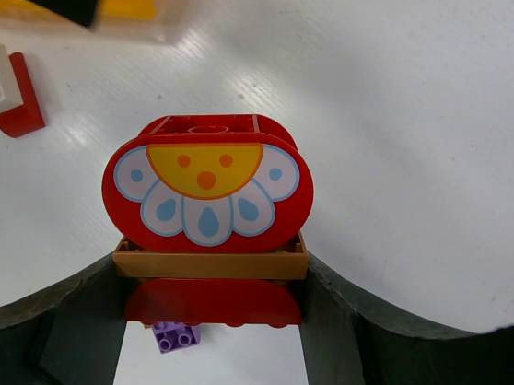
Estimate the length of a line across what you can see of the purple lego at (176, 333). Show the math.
True span ≈ 3.3 cm
Opposite edges: (155, 340), (196, 328)
Span in pixels = √((196 - 155)² + (340 - 328)²) = 43 px
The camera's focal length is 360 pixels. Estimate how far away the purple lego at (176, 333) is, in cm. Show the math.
Distance from the camera = focal length · true span / span in pixels = 360 · 3.3 / 43 = 27.6 cm
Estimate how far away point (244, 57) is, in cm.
26.7
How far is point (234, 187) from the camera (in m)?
0.10
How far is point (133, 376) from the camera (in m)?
0.31
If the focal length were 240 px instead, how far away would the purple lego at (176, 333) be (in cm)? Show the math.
Distance from the camera = focal length · true span / span in pixels = 240 · 3.3 / 43 = 18.4 cm
